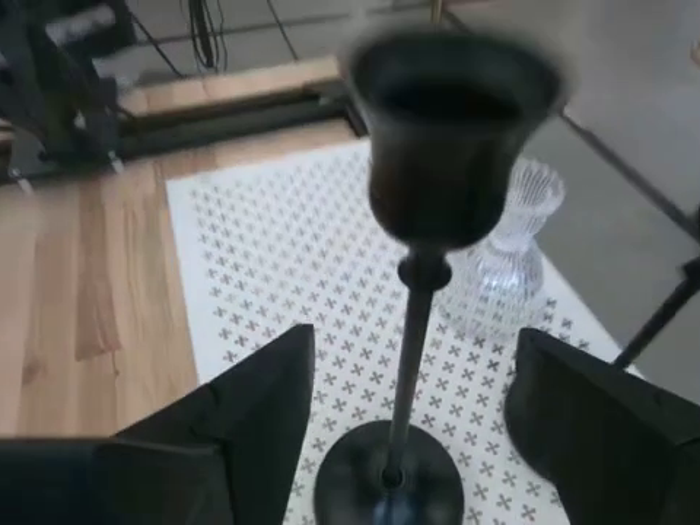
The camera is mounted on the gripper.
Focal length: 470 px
In camera coordinates, the spot at pixel <575, 340> has a depth of 26.5 cm.
The straight-line distance between the spot at pixel <206, 414> and the spot at pixel <632, 312> is 158.4 cm.
In this image, the depth of the spot at pixel <317, 156> is roughly 37.7 cm.
Of the spot at pixel <511, 382> and the spot at pixel <34, 110>, the camera is closer to the spot at pixel <511, 382>.
For the spot at pixel <632, 312> versus the spot at pixel <80, 433>, the deeper object is the spot at pixel <632, 312>.
